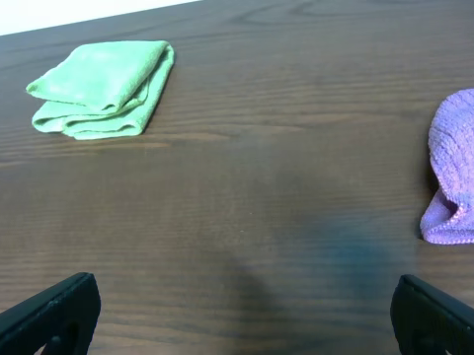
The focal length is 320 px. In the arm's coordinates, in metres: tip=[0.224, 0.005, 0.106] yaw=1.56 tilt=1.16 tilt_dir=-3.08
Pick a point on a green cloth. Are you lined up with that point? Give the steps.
Green cloth: pixel (100, 90)
Spot straight below the gripper: below the picture
Error right in the picture ≈ -0.174 m
Error up in the picture ≈ 0.266 m
Picture right, in the arm's axes = (cos(yaw), sin(yaw)) = (cos(1.56), sin(1.56)) = (0.011, 1.000)
Picture up, in the arm's axes = (-sin(yaw), cos(yaw)) = (-1.000, 0.011)
Move = error right × picture right + error up × picture up = -0.174 × (0.011, 1.000) + 0.266 × (-1.000, 0.011) = (-0.268, -0.171) m
Goal = tip + move = (0.224, 0.005) + (-0.268, -0.171) = (-0.044, -0.166) m
Length of the move = √((-0.268)² + (-0.171)²) = 0.318 m
Lined up (within 0.02 m)? 0.318 ≥ 0.02, so no
